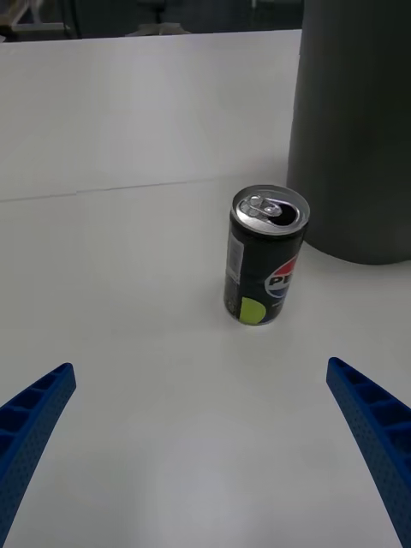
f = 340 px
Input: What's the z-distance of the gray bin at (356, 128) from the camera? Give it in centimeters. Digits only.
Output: 24.7
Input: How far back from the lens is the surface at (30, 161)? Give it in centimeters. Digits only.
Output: 44.4
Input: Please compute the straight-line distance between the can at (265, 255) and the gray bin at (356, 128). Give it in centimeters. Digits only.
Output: 12.3
